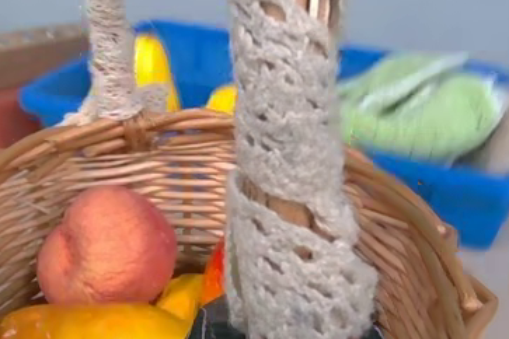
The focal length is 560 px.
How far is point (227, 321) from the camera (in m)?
0.075
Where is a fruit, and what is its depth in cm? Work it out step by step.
Pixel: (108, 252)
Endpoints: (44, 245), (175, 245)
Size in pixels = 175 - 44 = 131 px
True size ≈ 5.8 cm
Depth = focal length * true size / size in pixels = 560 * 5.8 / 131 = 24.8 cm
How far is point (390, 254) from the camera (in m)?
0.214
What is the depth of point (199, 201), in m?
0.283
